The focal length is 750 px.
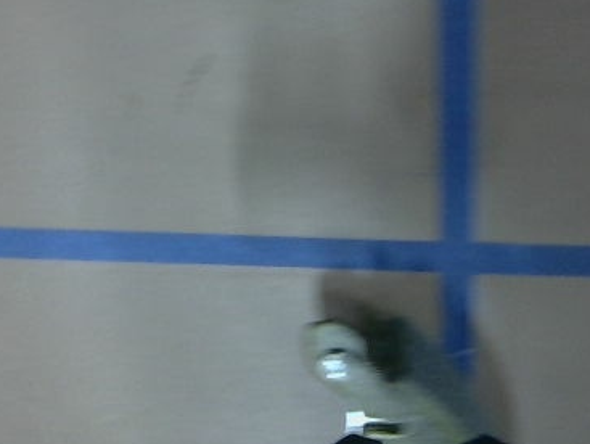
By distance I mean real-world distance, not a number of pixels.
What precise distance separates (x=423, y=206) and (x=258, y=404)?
8.2cm

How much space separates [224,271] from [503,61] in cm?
9.5

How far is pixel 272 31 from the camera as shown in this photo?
0.18m

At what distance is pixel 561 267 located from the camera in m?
0.20

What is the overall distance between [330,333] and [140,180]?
0.07 meters

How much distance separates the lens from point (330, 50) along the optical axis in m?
0.18

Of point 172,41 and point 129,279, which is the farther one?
point 129,279

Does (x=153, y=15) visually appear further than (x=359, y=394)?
No

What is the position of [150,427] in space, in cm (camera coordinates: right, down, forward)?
(-4.4, 6.3, 23.9)

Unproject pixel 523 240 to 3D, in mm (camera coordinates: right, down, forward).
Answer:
(61, 5, 195)

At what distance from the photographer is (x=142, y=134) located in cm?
19.7

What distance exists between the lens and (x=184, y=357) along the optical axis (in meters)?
0.23

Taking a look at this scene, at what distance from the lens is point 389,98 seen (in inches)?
7.24

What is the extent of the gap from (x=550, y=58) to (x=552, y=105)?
0.039 feet

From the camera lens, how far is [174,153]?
198 mm

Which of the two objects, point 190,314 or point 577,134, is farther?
point 190,314

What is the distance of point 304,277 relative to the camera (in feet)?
0.69

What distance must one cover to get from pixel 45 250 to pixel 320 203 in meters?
0.08

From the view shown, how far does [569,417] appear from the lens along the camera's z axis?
21.4cm

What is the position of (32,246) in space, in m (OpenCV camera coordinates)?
(-0.073, 0.007, 0.217)

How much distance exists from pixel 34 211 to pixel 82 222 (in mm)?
14
